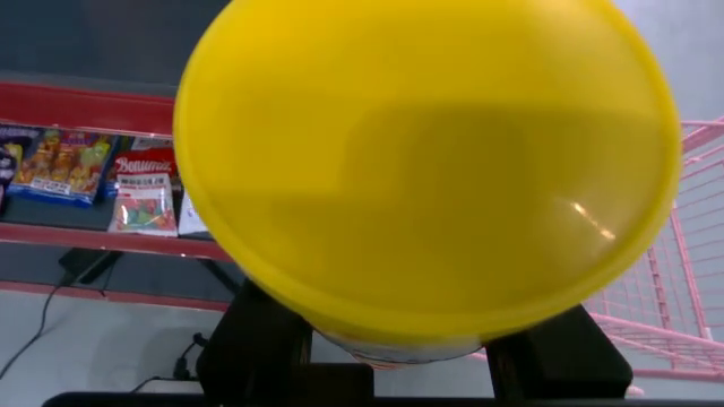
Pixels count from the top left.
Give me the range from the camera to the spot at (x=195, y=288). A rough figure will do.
41 in.

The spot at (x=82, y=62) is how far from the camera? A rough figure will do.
13 in.

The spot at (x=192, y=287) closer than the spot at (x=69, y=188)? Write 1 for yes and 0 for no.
0

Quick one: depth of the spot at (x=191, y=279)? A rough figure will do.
41 in.

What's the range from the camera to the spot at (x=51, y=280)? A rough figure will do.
40 in.

